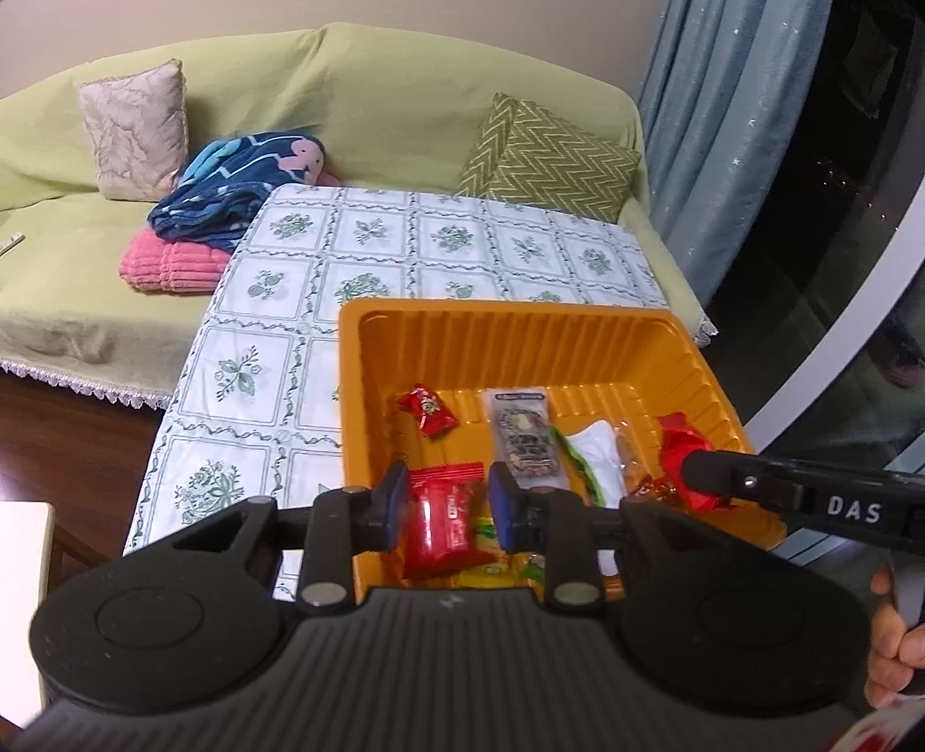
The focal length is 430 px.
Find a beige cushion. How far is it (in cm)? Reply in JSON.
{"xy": [135, 131], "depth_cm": 80.2}
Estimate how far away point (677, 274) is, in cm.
86.8
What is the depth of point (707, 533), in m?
0.072
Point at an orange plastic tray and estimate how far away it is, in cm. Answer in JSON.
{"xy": [520, 323], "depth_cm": 29.8}
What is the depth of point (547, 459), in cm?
26.8
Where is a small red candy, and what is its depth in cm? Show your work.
Position in the image: (426, 409)
Edges: (410, 391), (445, 434)
Size in pixels = sqrt((445 - 410)^2 + (434 - 391)^2) = 55 px
Actual size: about 3.7 cm
Distance = focal length * actual size / size in pixels = 430 * 3.7 / 55 = 28.9 cm
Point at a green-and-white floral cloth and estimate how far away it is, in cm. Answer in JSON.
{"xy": [277, 359], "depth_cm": 30.7}
